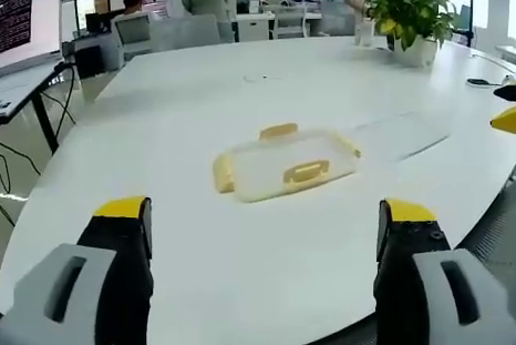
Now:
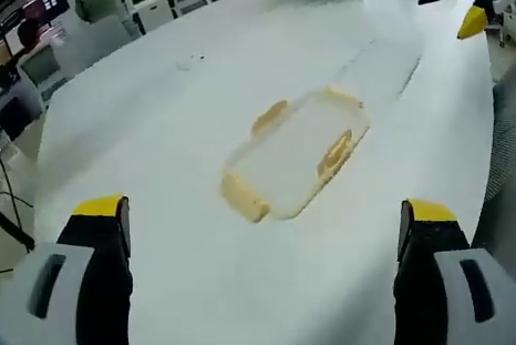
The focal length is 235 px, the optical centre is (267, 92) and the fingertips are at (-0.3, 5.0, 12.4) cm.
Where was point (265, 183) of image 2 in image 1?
[245, 173]
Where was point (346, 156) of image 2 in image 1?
[317, 183]
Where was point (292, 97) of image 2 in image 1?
[305, 126]
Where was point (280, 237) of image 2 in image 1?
[232, 211]
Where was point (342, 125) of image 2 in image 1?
[324, 157]
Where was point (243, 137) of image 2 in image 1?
[253, 138]
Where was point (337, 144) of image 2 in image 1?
[308, 166]
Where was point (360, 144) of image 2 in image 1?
[337, 181]
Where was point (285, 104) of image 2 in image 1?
[295, 128]
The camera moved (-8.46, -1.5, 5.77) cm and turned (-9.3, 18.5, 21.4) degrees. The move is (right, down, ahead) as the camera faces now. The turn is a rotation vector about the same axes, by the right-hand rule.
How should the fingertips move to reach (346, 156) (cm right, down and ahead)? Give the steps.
Match in image 1: (317, 183)
Lens distortion: small
Without the rotation = (317, 183) rotated by (9.3, -18.5, -21.4) degrees = (262, 131)
Disparity in x = 262 - 346 = -84 px
Pixels from centre = 262 - 267 = -5 px
Depth = (focal length * move right - pixels from centre * move ahead) / disparity = (235 * (-8.46) - (-5) * 5.77) / (-84) = (-1988.1 - (-28.85)) / (-84) = -1959.25 / (-84) = 23.3 cm
Right of the camera ≈ 8.4 cm
Down from the camera ≈ 6.8 cm
From the fingertips = (right, down, depth) - fingertips = (8.4, 6.8, 23.3) - (-0.3, 5.0, 12.4) = (8.7, 1.8, 10.9) cm
Would the fingertips close on that exact spot? no
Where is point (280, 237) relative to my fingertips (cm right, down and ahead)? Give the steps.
Match in image 1: (232, 211)
Lens distortion: noticeable, but triangulation still works here
Without the rotation = (232, 211) rotated by (9.3, -18.5, -21.4) degrees = (196, 192)
Disparity in x = 196 - 280 = -84 px
Pixels from centre = 196 - 267 = -71 px
Depth = (focal length * move right - pixels from centre * move ahead) / disparity = (235 * (-8.46) - (-71) * 5.77) / (-84) = (-1988.1 - (-409.67)) / (-84) = -1578.43 / (-84) = 18.8 cm
Right of the camera ≈ 1.3 cm
Down from the camera ≈ 13.4 cm
From the fingertips = (right, down, depth) - fingertips = (1.3, 13.4, 18.8) - (-0.3, 5.0, 12.4) = (1.6, 8.4, 6.4) cm
Would the fingertips close on that exact spot? no
